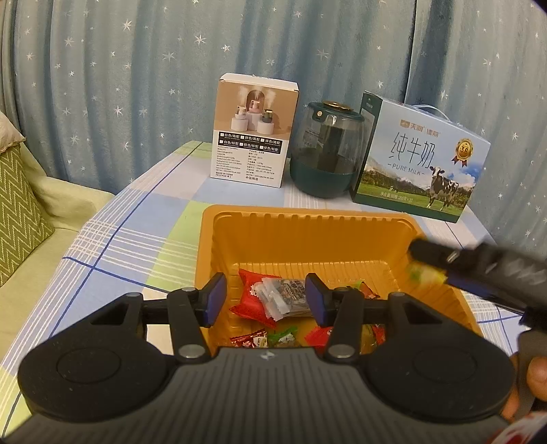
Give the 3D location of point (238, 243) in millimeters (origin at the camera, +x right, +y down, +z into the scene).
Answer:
(-32, 31, 290)

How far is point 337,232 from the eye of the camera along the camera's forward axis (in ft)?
0.988

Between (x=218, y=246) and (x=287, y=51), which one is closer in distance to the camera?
(x=218, y=246)

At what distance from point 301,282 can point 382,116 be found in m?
0.312

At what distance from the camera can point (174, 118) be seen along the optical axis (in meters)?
0.652

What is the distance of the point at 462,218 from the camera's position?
49.4cm

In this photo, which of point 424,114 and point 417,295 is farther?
point 424,114

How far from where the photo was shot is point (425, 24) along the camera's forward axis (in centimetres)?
37.1

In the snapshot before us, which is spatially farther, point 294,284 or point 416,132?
point 416,132

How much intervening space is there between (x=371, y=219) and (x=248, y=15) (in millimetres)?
545

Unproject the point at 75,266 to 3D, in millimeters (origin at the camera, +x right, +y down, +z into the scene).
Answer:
(-241, 63, 250)

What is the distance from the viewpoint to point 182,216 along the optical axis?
0.363m

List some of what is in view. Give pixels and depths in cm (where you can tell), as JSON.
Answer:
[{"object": "white humidifier box", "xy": [253, 134], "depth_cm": 42.0}, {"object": "yellow-green wrapped candy", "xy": [424, 274]}, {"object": "orange plastic tray", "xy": [308, 219], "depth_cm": 28.8}, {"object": "green zigzag cushion", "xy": [20, 211]}, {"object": "blue milk carton", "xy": [416, 161], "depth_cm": 41.1}, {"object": "red packet", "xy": [252, 300], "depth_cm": 23.1}]

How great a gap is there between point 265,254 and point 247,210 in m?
0.060

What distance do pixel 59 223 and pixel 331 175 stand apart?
94.6 centimetres

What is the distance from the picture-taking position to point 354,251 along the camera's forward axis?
318 mm

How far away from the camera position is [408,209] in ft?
1.527

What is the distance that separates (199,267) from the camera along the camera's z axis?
209 mm
